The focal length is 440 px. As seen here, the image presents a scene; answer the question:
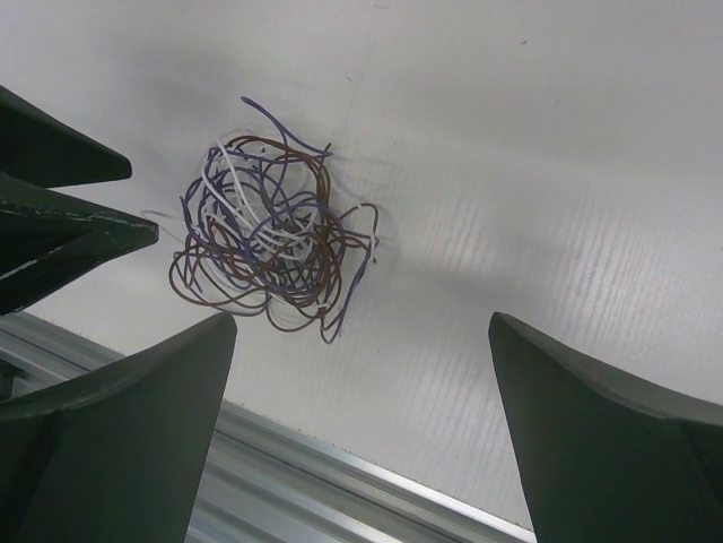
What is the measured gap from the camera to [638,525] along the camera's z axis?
0.239 ft

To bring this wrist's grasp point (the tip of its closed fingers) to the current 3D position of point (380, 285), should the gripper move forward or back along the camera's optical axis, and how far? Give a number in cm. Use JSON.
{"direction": "forward", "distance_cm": 12.3}

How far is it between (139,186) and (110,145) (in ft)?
0.134

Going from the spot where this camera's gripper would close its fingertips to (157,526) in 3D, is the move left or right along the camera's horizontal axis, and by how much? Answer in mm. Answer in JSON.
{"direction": "left", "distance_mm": 45}

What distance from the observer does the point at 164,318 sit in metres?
0.319

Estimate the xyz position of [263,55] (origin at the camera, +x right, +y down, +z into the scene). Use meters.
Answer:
(-0.067, -0.140, 0.288)

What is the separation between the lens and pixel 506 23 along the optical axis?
0.246 m

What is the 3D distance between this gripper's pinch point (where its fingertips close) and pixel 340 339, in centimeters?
13.5

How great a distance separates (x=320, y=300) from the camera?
0.284m

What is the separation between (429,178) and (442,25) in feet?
0.289

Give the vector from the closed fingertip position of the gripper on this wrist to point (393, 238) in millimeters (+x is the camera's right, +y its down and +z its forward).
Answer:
(19, -37, 119)

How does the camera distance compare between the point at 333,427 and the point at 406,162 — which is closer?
the point at 406,162

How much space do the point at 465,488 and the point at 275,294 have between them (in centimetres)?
16.7

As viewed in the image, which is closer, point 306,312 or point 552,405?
point 552,405

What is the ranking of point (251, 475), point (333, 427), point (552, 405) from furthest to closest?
point (251, 475) > point (333, 427) > point (552, 405)

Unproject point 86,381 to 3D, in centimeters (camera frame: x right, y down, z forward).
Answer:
(-5.7, 2.3, 8.8)

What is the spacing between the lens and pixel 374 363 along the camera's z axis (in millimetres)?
275

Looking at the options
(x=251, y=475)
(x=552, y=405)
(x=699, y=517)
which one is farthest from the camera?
(x=251, y=475)

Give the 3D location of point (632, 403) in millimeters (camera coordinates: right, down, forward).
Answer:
(47, 23, 76)

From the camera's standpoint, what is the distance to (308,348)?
0.288 meters

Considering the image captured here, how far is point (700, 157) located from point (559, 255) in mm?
82

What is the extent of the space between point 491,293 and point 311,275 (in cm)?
10.9

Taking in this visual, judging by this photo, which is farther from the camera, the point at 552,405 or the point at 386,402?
the point at 386,402

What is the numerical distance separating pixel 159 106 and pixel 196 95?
3.1 centimetres

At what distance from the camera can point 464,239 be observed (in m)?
0.257

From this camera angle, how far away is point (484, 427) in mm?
258

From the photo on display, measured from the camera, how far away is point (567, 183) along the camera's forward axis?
0.240m
